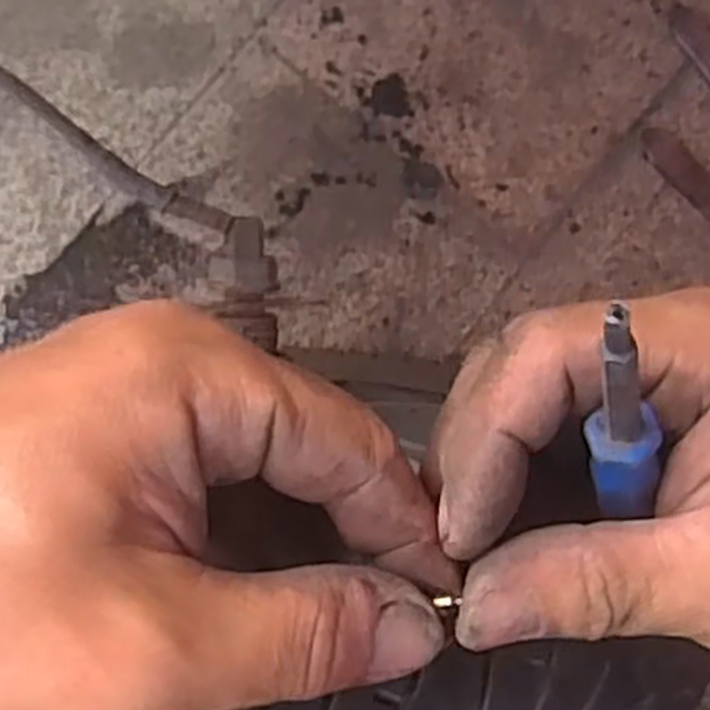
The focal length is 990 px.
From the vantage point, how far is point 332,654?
0.568 feet

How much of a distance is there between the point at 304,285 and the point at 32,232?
5.87 inches

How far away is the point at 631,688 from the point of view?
0.249 meters

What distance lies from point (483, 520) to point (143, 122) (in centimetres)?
45.3

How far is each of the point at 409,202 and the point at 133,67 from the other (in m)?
0.167

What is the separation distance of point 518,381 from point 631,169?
421 millimetres

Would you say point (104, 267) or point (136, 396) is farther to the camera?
point (104, 267)

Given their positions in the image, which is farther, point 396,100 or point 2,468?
point 396,100

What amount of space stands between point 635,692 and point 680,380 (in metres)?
0.108

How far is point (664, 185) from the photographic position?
1.849 feet

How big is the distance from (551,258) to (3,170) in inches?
11.97

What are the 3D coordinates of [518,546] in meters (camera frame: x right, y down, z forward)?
(0.031, 0.037, 0.186)

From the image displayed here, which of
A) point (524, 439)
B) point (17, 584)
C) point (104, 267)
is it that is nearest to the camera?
point (17, 584)

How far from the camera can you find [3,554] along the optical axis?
15.4 centimetres

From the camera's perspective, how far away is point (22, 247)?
0.585 m

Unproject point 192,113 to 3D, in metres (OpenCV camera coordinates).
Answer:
(-0.086, -0.133, 0.584)

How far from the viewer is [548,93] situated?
0.573 m

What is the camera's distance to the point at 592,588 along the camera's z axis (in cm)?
18.2

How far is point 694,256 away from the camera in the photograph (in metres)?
0.564

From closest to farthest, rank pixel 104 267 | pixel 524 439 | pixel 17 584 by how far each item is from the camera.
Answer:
1. pixel 17 584
2. pixel 524 439
3. pixel 104 267

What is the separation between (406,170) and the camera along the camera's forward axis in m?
0.576

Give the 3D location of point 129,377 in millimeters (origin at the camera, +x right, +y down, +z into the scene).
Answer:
(-35, 4, 165)

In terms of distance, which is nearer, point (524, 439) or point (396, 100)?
point (524, 439)
